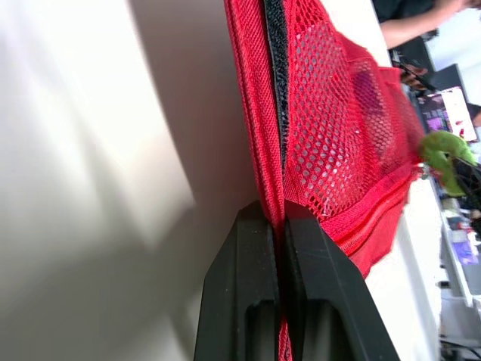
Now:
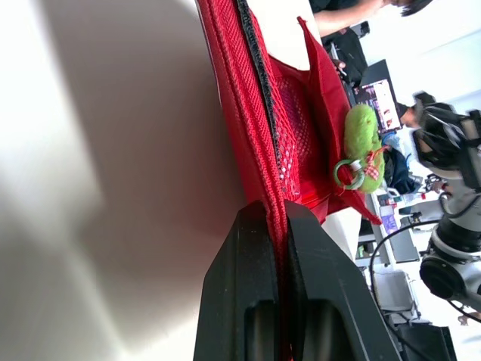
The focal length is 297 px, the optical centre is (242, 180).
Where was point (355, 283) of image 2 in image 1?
on the gripper
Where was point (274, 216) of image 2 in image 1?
on the gripper
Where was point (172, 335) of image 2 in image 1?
out of view
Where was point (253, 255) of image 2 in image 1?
on the gripper
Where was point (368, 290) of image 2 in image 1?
on the gripper
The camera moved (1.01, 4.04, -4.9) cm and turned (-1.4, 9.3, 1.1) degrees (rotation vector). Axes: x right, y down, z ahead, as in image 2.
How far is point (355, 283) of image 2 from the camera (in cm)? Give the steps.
Match in image 1: it moves with the camera, so can't triangulate
Estimated depth ≈ 6.1 cm
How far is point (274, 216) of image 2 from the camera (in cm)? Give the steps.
Match in image 1: it moves with the camera, so can't triangulate
Estimated depth ≈ 7.2 cm
